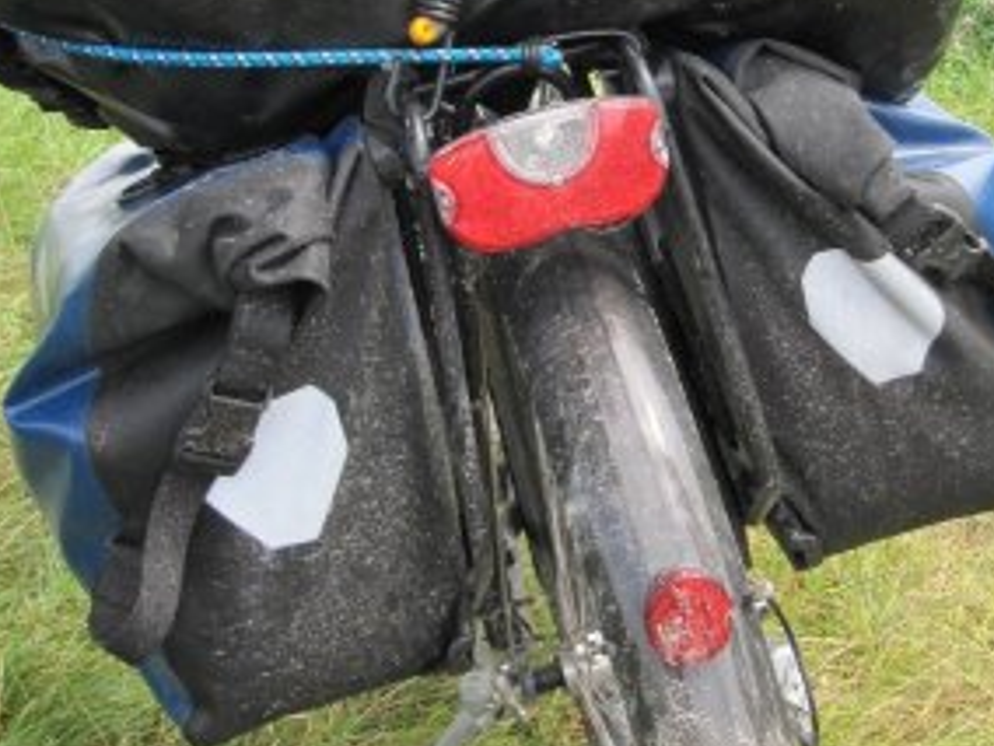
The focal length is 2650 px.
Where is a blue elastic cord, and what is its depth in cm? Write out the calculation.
Pixel: (299, 54)
Edge pixels: (12, 33), (558, 61)
Size in pixels = √((558 - 12)² + (61 - 33)²) = 547 px
Actual size ≈ 35.3 cm
Distance = focal length · actual size / size in pixels = 2650 · 35.3 / 547 = 171.0 cm
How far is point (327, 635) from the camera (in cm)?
171.0
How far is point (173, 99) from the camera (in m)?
1.751
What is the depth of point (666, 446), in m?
1.629
